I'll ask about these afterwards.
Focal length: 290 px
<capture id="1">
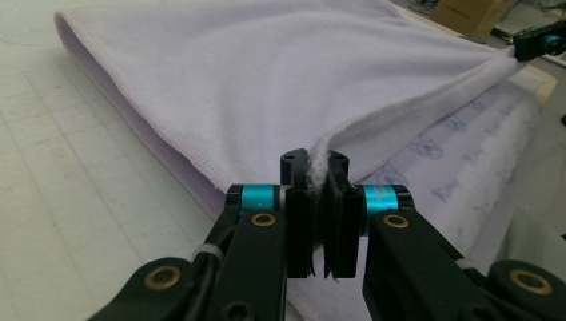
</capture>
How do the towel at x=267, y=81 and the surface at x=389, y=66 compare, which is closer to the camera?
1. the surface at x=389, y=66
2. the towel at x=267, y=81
2
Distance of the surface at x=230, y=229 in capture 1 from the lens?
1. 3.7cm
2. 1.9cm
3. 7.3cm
3
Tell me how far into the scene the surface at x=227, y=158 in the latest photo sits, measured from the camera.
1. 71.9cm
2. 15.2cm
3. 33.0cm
2
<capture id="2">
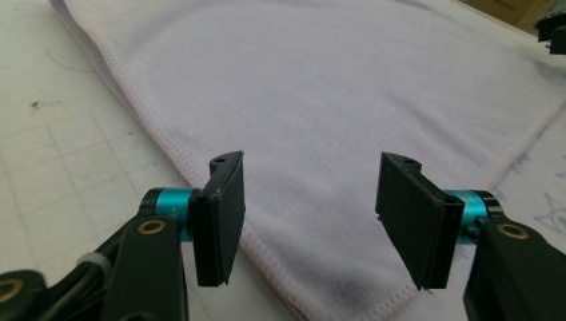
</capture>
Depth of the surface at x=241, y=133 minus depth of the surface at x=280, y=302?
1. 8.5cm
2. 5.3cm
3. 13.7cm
2
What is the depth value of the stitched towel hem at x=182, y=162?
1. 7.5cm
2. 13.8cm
2
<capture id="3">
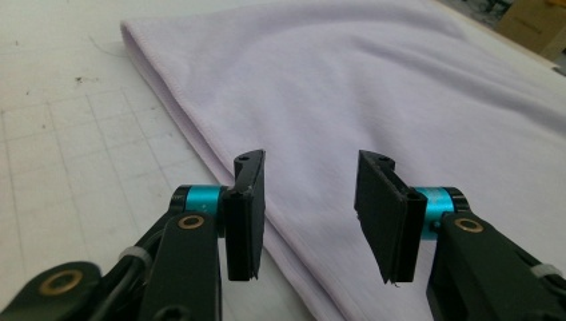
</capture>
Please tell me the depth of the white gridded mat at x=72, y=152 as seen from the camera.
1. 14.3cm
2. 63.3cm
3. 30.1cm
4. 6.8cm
1
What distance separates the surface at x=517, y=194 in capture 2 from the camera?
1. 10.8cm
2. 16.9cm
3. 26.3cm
2
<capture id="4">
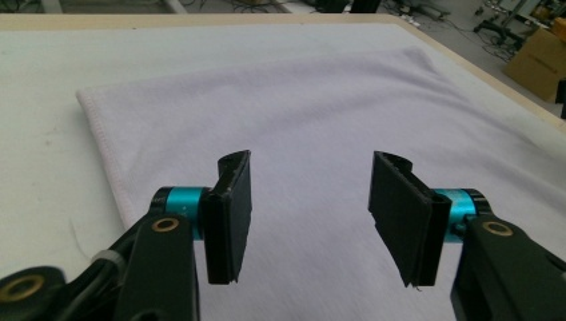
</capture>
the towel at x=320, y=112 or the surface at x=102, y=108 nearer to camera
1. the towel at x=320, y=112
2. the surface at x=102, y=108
2
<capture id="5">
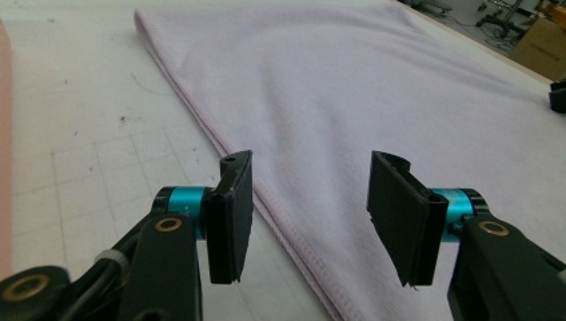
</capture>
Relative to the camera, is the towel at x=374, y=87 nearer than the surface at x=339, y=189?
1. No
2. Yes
1
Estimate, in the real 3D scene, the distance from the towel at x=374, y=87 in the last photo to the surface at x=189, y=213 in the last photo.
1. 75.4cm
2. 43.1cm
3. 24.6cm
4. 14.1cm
3
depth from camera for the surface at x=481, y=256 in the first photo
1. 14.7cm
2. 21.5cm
1
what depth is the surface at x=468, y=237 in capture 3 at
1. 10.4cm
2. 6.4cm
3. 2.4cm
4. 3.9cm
2
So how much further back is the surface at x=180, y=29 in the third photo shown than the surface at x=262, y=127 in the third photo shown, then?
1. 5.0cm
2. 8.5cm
1
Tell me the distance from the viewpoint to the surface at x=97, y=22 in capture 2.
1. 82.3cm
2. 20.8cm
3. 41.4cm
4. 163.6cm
2
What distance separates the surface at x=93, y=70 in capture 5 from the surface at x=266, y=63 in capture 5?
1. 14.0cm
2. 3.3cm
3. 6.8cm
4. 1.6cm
1
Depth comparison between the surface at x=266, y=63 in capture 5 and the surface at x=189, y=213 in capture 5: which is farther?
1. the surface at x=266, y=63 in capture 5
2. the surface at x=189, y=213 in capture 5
1
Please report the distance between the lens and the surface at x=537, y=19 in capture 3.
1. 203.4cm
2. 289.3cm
1
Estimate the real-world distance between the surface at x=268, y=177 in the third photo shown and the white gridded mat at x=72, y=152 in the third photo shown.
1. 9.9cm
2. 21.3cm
1
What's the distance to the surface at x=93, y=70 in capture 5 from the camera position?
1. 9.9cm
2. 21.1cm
2
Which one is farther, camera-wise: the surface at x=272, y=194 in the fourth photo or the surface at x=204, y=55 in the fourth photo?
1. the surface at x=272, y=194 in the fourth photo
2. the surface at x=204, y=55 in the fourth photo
2
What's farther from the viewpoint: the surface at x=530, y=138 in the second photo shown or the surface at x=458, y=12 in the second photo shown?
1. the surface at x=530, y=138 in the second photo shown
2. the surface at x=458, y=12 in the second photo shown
2
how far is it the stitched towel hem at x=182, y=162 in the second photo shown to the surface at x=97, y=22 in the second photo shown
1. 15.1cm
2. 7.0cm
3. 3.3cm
1
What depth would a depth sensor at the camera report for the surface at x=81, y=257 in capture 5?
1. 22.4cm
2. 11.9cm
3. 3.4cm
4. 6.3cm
2
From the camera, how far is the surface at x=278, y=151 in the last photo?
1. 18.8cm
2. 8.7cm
1
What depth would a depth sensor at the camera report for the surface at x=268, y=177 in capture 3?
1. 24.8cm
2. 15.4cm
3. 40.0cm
2
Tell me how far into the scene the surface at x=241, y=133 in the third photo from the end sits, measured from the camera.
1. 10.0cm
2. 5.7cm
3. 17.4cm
3
